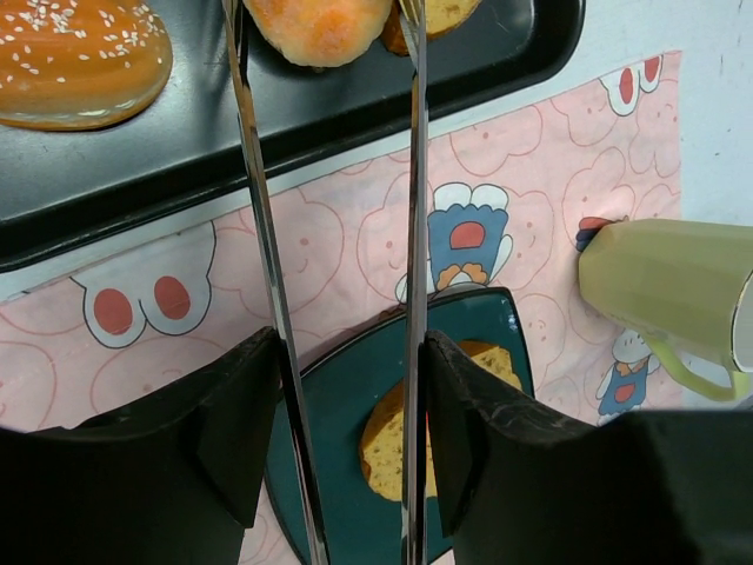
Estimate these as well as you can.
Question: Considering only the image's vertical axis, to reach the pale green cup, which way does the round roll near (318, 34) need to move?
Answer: down

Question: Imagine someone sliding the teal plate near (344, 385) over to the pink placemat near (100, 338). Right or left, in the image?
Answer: left

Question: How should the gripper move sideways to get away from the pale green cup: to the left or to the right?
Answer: left

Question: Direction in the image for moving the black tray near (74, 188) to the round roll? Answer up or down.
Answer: up

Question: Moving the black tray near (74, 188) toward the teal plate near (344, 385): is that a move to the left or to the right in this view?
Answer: right

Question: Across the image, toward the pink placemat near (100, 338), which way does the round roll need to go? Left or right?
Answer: left

